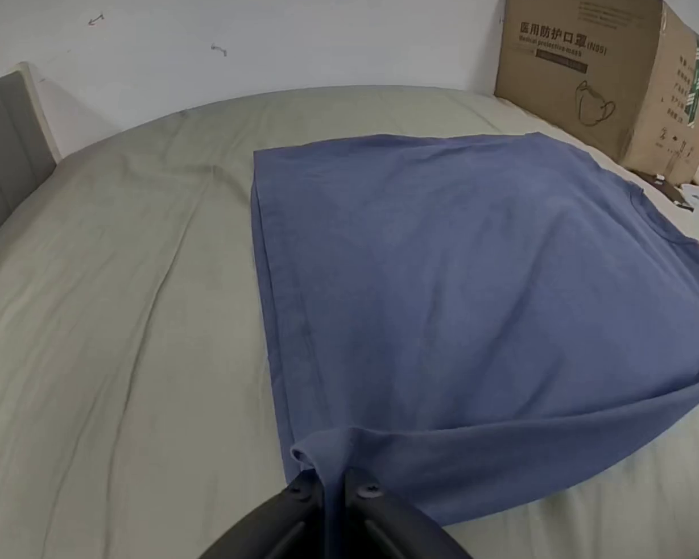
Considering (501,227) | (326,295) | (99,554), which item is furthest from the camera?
(501,227)

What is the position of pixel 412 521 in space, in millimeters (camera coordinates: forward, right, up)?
(64, 17, -59)

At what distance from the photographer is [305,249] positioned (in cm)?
25.6

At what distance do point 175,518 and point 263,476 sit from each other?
0.052 metres

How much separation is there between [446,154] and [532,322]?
27.9cm

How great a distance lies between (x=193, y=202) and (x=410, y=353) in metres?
0.294

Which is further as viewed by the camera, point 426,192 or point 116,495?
point 426,192

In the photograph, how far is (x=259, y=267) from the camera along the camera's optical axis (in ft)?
0.804

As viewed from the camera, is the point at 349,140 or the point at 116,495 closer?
the point at 116,495

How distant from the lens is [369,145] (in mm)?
414

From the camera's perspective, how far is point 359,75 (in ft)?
3.020

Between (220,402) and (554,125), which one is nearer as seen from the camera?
(220,402)

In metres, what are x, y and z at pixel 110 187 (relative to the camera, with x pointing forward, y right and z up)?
(0.417, -0.373, 0.166)

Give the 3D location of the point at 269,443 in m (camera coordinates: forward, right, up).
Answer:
(0.145, -0.040, -0.082)

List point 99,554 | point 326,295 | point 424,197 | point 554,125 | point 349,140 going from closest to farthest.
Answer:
point 99,554, point 326,295, point 424,197, point 349,140, point 554,125

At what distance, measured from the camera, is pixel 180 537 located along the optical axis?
0.340 ft

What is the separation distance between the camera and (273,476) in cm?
13.1

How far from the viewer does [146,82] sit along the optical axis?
2.402 feet

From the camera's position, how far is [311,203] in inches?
12.12

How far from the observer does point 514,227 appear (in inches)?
10.70

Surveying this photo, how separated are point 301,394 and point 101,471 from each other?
0.422ft

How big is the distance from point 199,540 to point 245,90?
105.8 cm

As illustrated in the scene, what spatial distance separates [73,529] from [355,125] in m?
0.620
